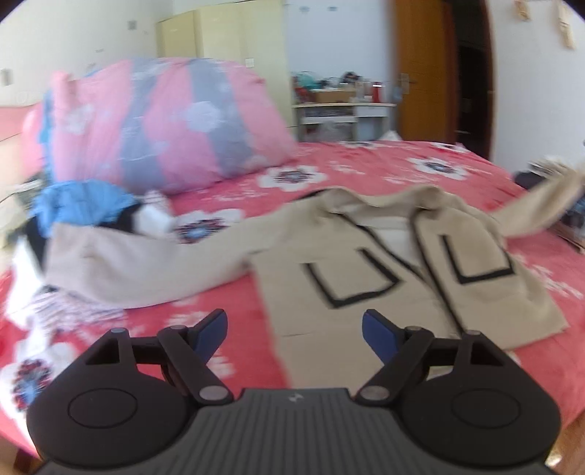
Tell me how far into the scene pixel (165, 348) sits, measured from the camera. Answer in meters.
The depth is 0.081 m.
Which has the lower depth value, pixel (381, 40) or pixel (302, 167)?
It's pixel (302, 167).
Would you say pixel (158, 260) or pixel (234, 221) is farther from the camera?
Pixel (234, 221) is the more distant one.
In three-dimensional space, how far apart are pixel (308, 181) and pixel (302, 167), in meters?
About 0.174 m.
